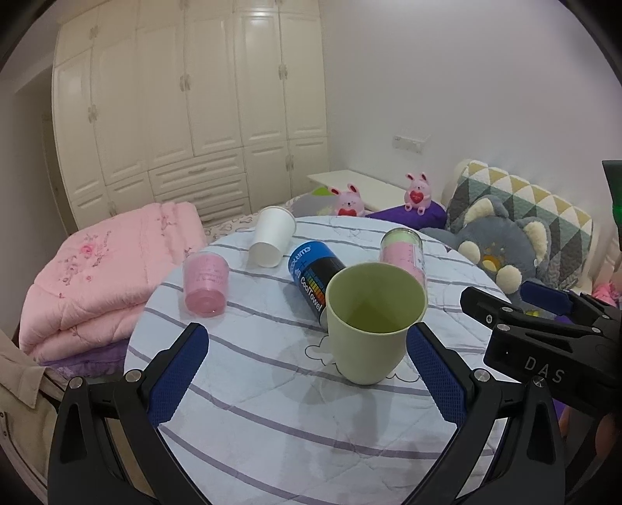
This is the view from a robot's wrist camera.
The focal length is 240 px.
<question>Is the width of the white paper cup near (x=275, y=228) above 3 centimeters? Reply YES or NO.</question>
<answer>YES.</answer>
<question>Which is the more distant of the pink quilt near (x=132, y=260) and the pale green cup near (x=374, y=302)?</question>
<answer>The pink quilt.</answer>
